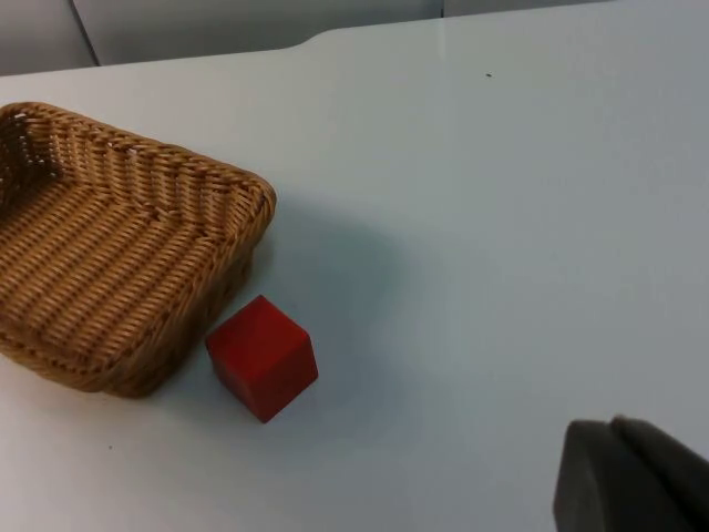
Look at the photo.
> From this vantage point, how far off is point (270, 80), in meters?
From the lens, point (270, 80) is about 0.692 meters away.
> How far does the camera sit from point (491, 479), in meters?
Relative to the camera, point (491, 479) sits at a depth of 0.403 meters.
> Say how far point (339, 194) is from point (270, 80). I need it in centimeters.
Point (339, 194) and point (270, 80) are 19.1 centimeters apart.
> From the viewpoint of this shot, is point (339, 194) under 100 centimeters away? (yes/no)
Yes
